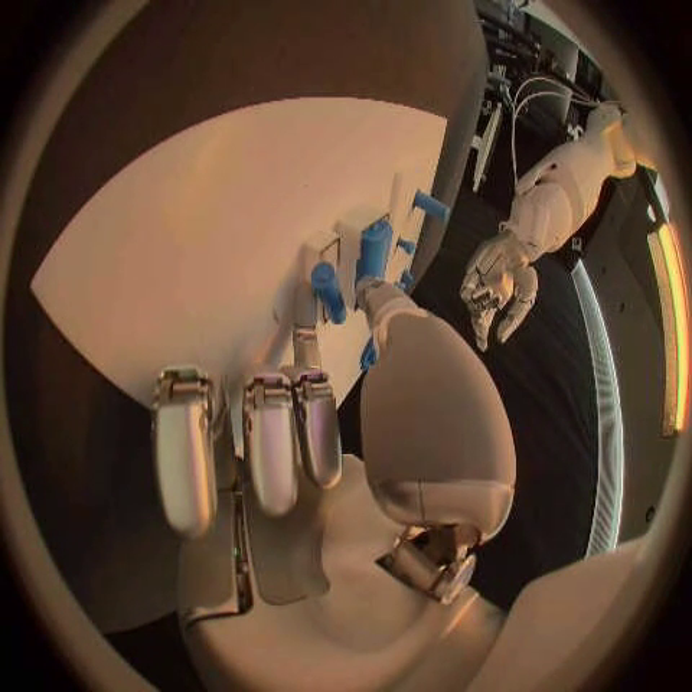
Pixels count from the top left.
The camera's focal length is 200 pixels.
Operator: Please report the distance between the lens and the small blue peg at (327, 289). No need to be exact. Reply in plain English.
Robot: It's roughly 11 cm from the lens.
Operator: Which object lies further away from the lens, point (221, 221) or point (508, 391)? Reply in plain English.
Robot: Point (508, 391) is further away.
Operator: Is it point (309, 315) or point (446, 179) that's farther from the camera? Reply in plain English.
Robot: I think point (446, 179).
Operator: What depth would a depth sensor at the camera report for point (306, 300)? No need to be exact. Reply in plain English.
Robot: 13 cm or so.
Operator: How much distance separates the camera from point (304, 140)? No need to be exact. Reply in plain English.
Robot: Depth: 8 cm.
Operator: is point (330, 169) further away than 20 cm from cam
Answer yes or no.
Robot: No
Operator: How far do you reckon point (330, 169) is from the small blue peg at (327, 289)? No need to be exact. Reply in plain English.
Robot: I get 6 cm.
